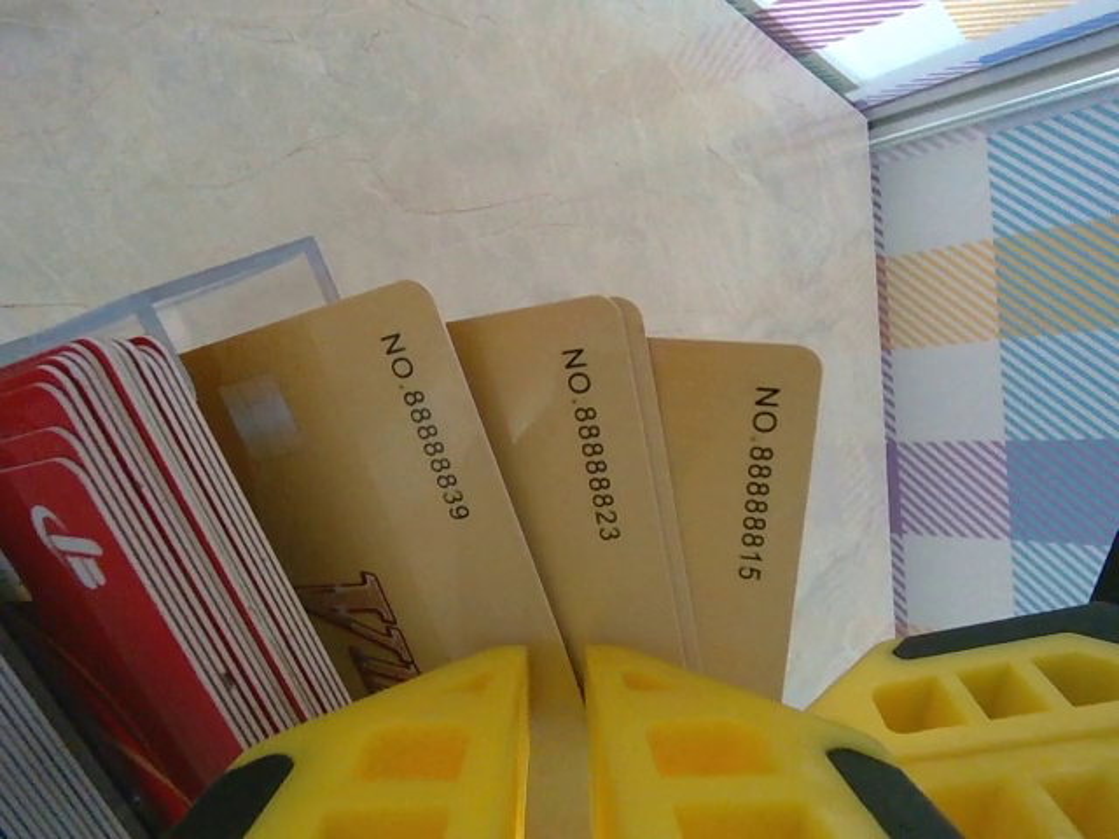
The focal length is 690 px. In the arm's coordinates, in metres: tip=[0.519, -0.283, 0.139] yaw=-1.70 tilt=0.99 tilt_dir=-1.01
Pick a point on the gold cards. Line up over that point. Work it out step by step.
Gold cards: at (437, 507)
Spot straight below the gripper: (555, 681)
Error right in the picture ≈ -0.016 m
Error up in the picture ≈ 0.024 m
Picture right, in the arm's axes = (cos(yaw), sin(yaw)) = (cos(-1.70), sin(-1.70)) = (-0.129, -0.992)
Picture up, in the arm's axes = (-sin(yaw), cos(yaw)) = (0.992, -0.129)
Move = error right × picture right + error up × picture up = -0.016 × (-0.129, -0.992) + 0.024 × (0.992, -0.129) = (0.026, 0.013) m
Target = tip + move = (0.519, -0.283) + (0.026, 0.013) = (0.545, -0.270) m
Length of the move = √(0.026² + 0.013²) = 0.029 m
Lined up before the move (within 0.02 m)? 0.029 ≥ 0.02, so no
